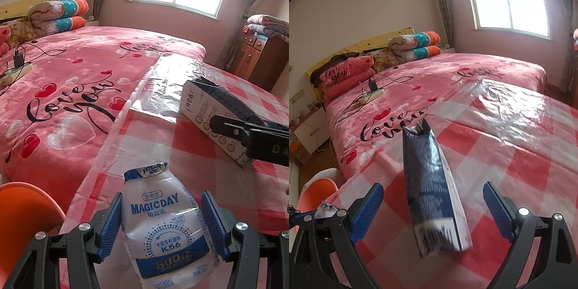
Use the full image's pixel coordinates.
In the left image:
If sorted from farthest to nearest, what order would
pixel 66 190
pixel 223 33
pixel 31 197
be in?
pixel 223 33
pixel 66 190
pixel 31 197

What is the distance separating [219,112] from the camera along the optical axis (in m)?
0.17

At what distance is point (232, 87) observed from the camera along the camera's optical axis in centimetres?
34.2

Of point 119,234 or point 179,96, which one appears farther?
point 179,96

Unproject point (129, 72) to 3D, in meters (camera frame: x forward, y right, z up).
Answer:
(0.536, -0.059, 0.260)

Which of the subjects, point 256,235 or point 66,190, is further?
point 66,190

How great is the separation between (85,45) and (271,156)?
3.325 feet

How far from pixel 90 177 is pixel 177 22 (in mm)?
2687

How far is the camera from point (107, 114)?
360 millimetres

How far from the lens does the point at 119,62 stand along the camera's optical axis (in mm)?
597

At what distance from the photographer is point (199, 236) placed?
3.35 inches

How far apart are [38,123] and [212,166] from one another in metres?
0.36

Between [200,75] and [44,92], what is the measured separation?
449 mm

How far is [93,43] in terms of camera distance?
2.636 ft

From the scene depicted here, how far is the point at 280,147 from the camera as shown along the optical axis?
0.255 ft

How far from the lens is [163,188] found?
0.11 m

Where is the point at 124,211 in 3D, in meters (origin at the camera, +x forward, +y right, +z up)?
(0.101, -0.015, -0.045)
